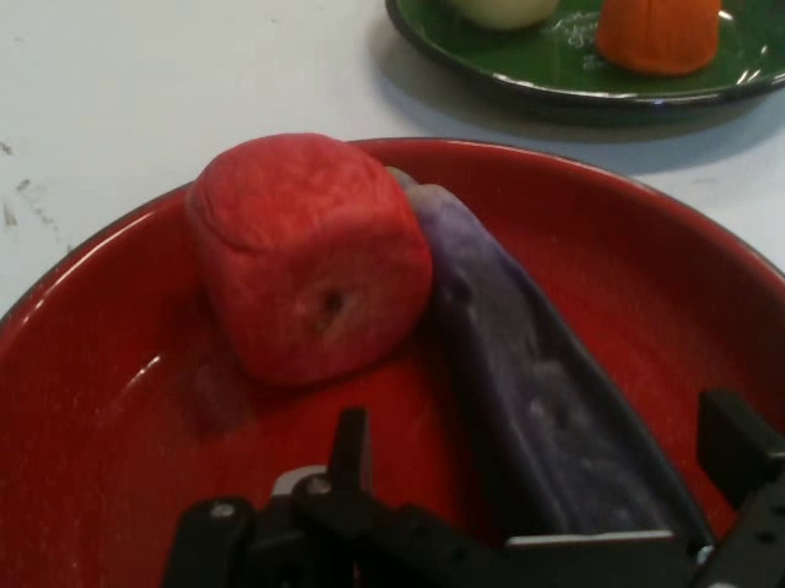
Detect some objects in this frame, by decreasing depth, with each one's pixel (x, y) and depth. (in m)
green plate: [553, 66]; 0.382 m
orange toy carrot: [648, 37]; 0.358 m
red plate: [125, 406]; 0.229 m
red toy apple: [315, 262]; 0.206 m
purple eggplant: [558, 447]; 0.184 m

